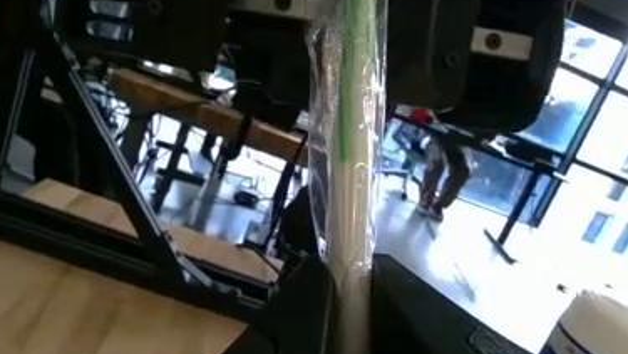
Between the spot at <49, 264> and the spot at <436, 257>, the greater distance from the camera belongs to the spot at <436, 257>.
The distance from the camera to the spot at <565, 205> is 464.9 centimeters.
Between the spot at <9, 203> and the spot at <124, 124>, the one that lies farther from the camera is the spot at <124, 124>.
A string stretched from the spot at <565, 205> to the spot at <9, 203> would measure 474.8 centimeters.
